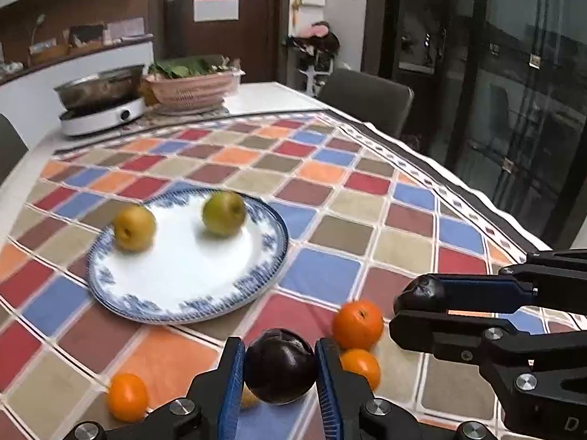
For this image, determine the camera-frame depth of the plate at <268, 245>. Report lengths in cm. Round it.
About 33 cm.
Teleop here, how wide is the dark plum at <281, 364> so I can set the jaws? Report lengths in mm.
I'd put it at 27 mm.
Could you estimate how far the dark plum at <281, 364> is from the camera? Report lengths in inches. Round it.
Roughly 4 in.
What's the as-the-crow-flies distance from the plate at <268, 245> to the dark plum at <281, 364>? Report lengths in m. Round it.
0.23 m
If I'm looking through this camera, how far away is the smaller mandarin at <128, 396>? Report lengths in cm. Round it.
That's 19 cm.
